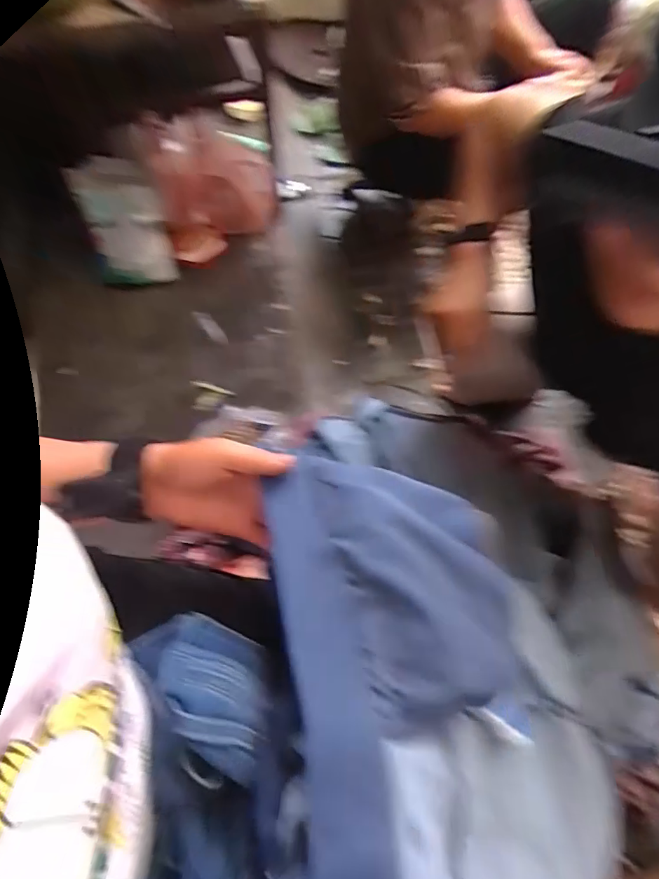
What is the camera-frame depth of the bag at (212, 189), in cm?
105.8
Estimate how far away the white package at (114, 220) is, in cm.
103.7
